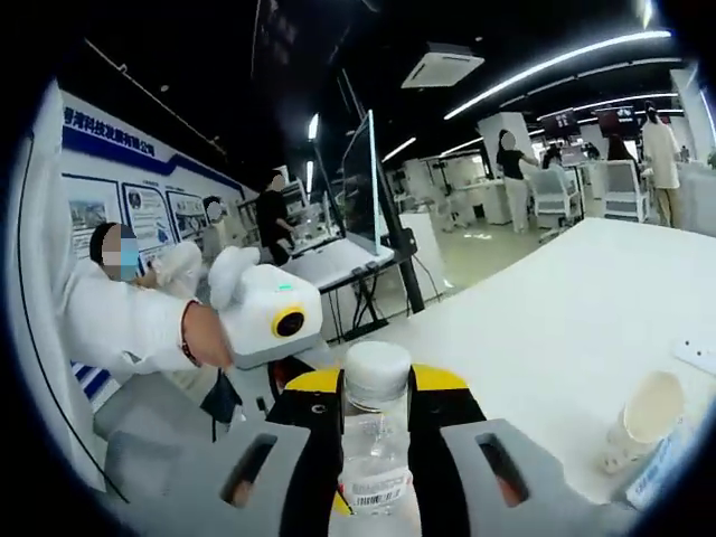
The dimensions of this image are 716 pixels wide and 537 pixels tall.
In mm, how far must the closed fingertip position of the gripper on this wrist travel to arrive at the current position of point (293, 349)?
78

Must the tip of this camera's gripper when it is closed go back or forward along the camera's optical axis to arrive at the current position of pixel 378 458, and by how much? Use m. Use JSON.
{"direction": "forward", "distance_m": 0.054}

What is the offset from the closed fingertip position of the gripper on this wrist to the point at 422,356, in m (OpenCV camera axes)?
(0.067, 0.093, 0.210)

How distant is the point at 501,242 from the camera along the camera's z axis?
2882 mm

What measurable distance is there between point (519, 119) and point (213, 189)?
20.530 feet

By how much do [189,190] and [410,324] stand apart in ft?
10.957

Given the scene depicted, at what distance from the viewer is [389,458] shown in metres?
0.180

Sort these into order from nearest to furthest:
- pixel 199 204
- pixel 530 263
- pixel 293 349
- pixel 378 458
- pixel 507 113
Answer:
pixel 293 349
pixel 378 458
pixel 530 263
pixel 199 204
pixel 507 113

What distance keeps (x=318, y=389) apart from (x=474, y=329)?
337 mm

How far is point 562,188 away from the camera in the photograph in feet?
5.911

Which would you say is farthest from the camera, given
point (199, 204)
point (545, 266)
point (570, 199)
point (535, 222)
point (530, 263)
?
point (535, 222)

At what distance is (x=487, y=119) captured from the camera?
419.0 centimetres

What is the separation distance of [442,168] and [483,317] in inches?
205.12

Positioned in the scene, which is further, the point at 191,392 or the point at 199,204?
the point at 199,204

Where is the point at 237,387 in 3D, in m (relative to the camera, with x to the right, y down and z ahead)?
(-0.095, 0.091, 0.130)

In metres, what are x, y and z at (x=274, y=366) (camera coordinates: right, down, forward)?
(-0.080, 0.088, 0.169)

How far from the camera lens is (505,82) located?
295.3 cm

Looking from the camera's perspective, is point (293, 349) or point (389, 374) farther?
point (293, 349)

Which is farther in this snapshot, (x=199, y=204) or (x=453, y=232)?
(x=453, y=232)

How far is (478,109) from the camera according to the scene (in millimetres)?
4259

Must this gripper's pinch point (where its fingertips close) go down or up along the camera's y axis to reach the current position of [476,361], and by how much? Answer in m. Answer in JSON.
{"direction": "down", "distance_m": 0.086}

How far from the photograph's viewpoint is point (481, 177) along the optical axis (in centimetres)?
457.4

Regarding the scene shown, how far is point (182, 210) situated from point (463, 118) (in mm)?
5802

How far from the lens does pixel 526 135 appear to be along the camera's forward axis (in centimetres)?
377.1

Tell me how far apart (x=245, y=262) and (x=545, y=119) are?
12.183ft

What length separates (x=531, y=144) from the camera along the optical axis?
3753 millimetres

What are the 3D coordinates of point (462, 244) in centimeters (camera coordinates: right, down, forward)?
(137.9, -23.6, 337.7)
